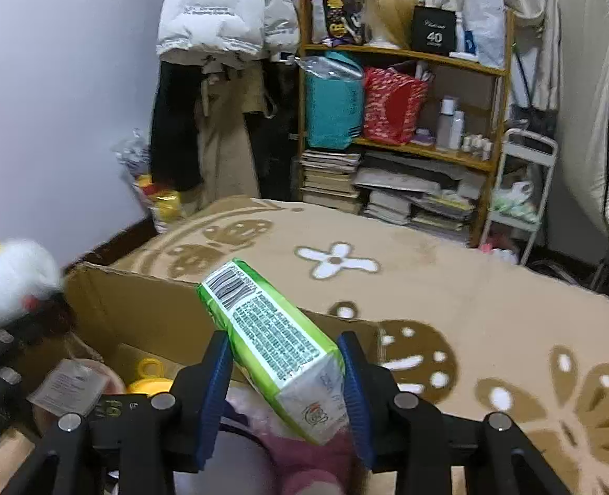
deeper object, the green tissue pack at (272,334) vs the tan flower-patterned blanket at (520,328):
The tan flower-patterned blanket
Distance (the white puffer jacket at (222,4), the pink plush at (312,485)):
95 centimetres
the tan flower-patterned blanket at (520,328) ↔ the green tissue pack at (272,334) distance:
37 centimetres
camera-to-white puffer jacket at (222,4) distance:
66 centimetres
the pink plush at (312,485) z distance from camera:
11 centimetres
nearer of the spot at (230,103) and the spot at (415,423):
The spot at (415,423)
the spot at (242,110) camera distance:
105 centimetres
